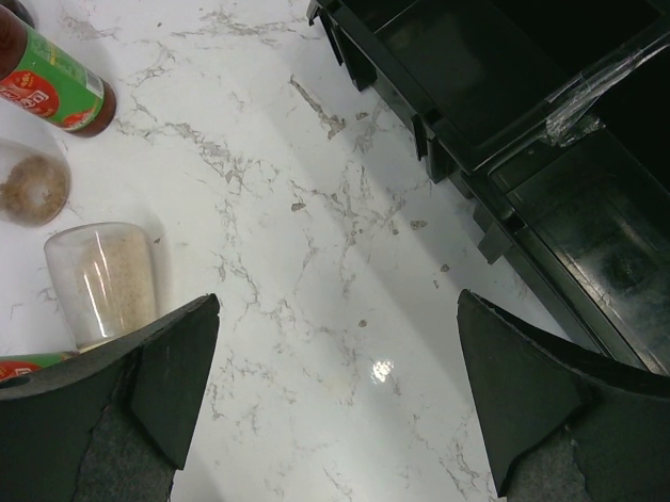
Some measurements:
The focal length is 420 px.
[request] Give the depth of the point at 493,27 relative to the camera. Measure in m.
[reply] That's 0.288m.
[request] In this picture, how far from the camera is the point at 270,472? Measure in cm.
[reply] Depth: 27.1cm.
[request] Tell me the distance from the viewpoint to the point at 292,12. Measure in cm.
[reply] Approximately 32.9cm.
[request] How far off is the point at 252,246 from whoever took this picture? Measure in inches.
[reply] The point at 252,246 sits about 11.9in away.
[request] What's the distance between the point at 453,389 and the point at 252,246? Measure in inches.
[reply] ~6.5in
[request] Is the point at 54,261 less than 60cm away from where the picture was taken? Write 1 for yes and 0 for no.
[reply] 1
